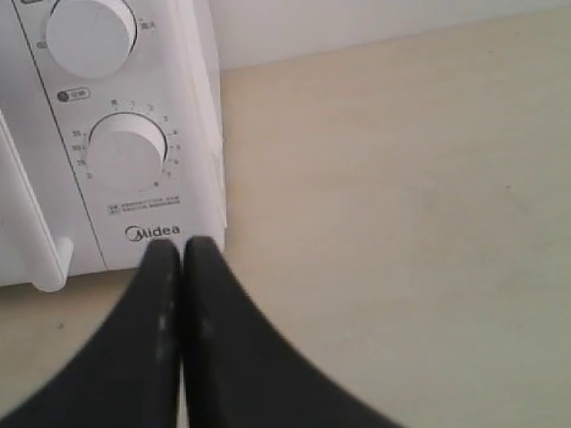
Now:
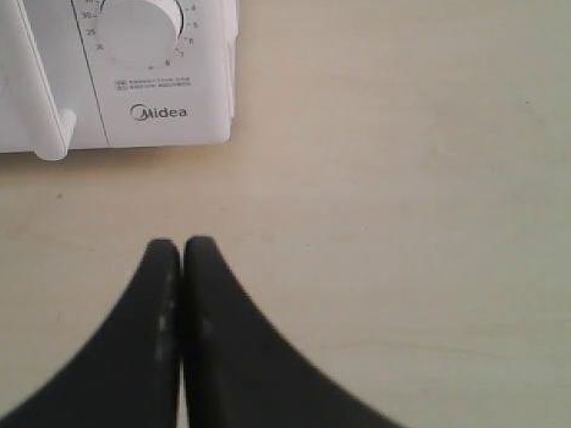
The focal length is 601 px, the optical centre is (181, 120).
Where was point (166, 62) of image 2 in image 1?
[155, 184]
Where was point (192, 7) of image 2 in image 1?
[174, 132]
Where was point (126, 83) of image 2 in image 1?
[118, 207]
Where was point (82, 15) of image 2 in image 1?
[71, 148]
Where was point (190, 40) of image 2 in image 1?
[175, 161]
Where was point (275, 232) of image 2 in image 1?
hidden
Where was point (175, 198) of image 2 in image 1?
hidden
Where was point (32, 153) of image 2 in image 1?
[30, 284]
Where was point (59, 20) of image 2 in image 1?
[50, 154]
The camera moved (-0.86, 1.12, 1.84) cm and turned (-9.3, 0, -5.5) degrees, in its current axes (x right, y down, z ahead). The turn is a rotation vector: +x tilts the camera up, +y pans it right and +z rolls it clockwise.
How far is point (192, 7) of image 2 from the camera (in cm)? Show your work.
In image 1: (174, 132)
Lens distortion: small
Corrected for the turn = (174, 132) rotated by (9.3, 0, 5.5) degrees = (178, 33)
Parallax in y = 33 - 7 = 26 px
Pixels from centre = 33 - 120 = -87 px
Depth = (focal length * move down - pixels from centre * move ahead) / parallax = (601 * 1.12 - (-87) * 1.84) / 26 = (673.12 - (-160.08)) / 26 = 833.2 / 26 = 32.0 cm
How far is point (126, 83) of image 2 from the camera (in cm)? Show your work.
In image 1: (118, 207)
Lens distortion: small
Corrected for the turn = (118, 207) rotated by (9.3, 0, 5.5) degrees = (115, 103)
Parallax in y = 103 - 83 = 20 px
Pixels from centre = 103 - 120 = -17 px
Depth = (focal length * move down - pixels from centre * move ahead) / parallax = (601 * 1.12 - (-17) * 1.84) / 20 = (673.12 - (-31.28)) / 20 = 704.4 / 20 = 35.2 cm
